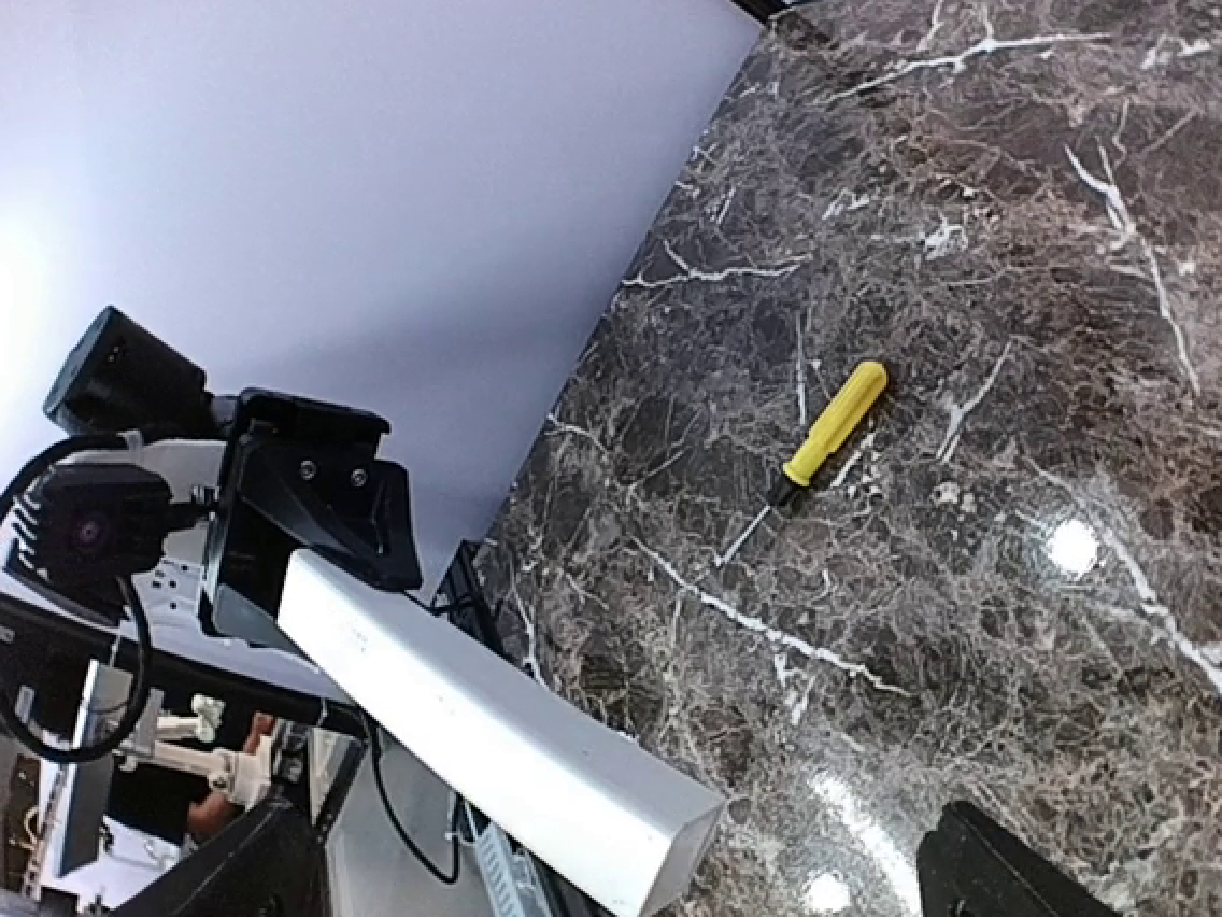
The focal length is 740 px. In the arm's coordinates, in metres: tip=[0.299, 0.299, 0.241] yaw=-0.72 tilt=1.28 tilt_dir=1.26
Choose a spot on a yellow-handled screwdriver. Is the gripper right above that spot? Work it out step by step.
Yellow-handled screwdriver: at (840, 418)
Spot straight below the gripper: (1122, 836)
Offset right in the picture ≈ -0.084 m
Offset up in the picture ≈ 0.247 m
Picture right, in the arm's axes = (cos(yaw), sin(yaw)) = (cos(-0.72), sin(-0.72)) = (0.752, -0.659)
Picture up, in the arm's axes = (-sin(yaw), cos(yaw)) = (0.659, 0.752)
Move = offset right × picture right + offset up × picture up = -0.084 × (0.752, -0.659) + 0.247 × (0.659, 0.752) = (0.100, 0.241) m
New position = tip + move = (0.299, 0.299) + (0.100, 0.241) = (0.399, 0.540) m
Length of the move = √(0.100² + 0.241²) = 0.261 m
Lined up (within 0.02 m)? 0.261 ≥ 0.02, so no
